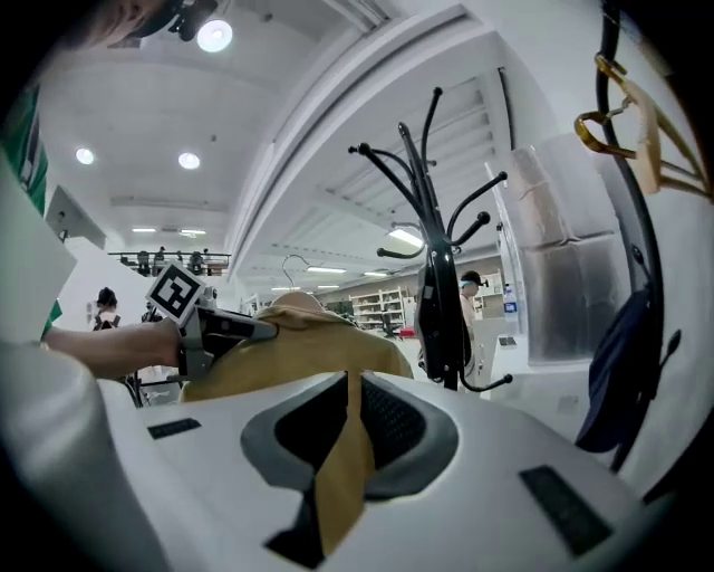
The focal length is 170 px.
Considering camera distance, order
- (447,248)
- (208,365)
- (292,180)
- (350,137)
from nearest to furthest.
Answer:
(208,365) → (447,248) → (350,137) → (292,180)

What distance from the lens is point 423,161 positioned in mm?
343

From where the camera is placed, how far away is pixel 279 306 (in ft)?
0.851

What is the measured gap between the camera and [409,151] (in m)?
0.364

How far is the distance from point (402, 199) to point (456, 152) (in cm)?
96.4

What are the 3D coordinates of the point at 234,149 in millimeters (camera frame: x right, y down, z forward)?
(-2470, -2752, 2377)

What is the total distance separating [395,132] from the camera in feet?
3.652

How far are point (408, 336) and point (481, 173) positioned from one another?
10.605ft

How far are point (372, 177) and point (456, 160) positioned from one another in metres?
0.962

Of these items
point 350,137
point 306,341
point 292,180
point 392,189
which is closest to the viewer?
point 306,341

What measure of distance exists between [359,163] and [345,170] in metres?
0.172

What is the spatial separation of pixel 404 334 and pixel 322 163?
3483mm

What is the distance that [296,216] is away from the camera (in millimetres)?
2310

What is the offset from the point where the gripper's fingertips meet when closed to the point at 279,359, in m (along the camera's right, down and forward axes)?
(-0.117, 0.064, 0.135)

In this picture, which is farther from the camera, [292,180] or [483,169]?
[483,169]

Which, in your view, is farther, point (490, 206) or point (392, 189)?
point (490, 206)

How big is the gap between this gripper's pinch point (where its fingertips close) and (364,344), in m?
0.227

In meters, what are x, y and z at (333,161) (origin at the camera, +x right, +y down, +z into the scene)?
(-0.189, -0.958, 1.119)

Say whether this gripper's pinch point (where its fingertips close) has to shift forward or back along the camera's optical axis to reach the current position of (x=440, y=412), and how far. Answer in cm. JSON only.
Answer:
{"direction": "back", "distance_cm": 5.0}

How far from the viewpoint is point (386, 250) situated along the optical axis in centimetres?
38.4

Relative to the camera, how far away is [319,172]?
1220 millimetres

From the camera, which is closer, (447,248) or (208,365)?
(208,365)

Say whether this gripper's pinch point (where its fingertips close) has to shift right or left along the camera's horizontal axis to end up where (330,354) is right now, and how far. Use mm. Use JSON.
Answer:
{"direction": "left", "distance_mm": 40}

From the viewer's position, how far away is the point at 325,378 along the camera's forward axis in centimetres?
9.5

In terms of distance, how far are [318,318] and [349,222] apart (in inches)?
105.54

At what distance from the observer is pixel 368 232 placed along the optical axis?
320.7 centimetres

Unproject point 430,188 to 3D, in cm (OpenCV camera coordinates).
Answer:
(16.7, -22.5, 34.0)
